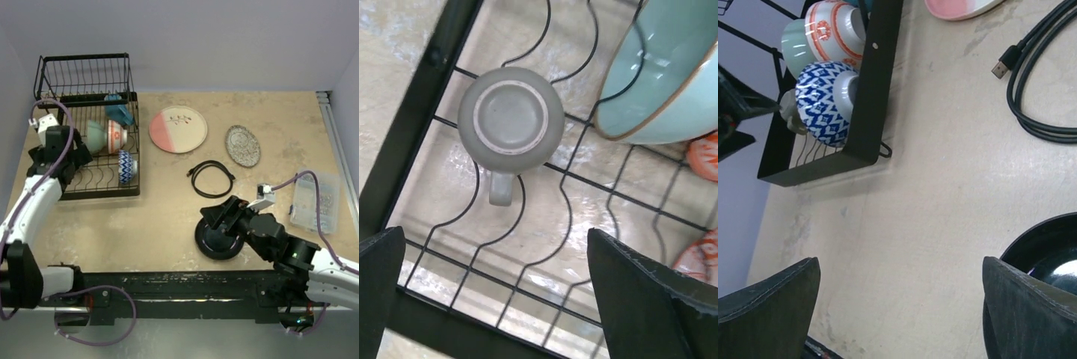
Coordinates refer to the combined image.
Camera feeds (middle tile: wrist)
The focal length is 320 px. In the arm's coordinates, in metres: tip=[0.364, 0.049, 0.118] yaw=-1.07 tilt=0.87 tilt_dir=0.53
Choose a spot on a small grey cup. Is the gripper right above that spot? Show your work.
Small grey cup: at (510, 112)
Where the gripper would land: (504, 216)
Offset right in the image ~ 0.006 m
Offset up in the image ~ 0.062 m
Image right, in the arm's axes = (cos(yaw), sin(yaw)) = (cos(-1.07), sin(-1.07)) = (0.480, -0.877)
Image up, in the arm's axes = (-sin(yaw), cos(yaw)) = (0.877, 0.480)
Move = offset right * image right + offset up * image up = 0.006 * (0.480, -0.877) + 0.062 * (0.877, 0.480) = (0.057, 0.024) m
Target = tip + move = (0.364, 0.049) + (0.057, 0.024) = (0.421, 0.073) m
Distance to move = sqrt(0.057**2 + 0.024**2) = 0.062 m
Lined up (within 0.02 m)? 0.062 >= 0.02, so no
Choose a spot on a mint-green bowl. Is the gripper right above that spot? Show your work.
Mint-green bowl: at (675, 67)
Where the gripper would land: (504, 216)
Offset right in the image ~ 0.112 m
Offset up in the image ~ 0.100 m
Image right, in the arm's axes = (cos(yaw), sin(yaw)) = (cos(-1.07), sin(-1.07)) = (0.480, -0.877)
Image up, in the arm's axes = (-sin(yaw), cos(yaw)) = (0.877, 0.480)
Move = offset right * image right + offset up * image up = 0.112 * (0.480, -0.877) + 0.100 * (0.877, 0.480) = (0.141, -0.050) m
Target = tip + move = (0.364, 0.049) + (0.141, -0.050) = (0.505, -0.001) m
Distance to move = sqrt(0.141**2 + (-0.050)**2) = 0.150 m
Lined up (within 0.02 m)? 0.150 >= 0.02, so no
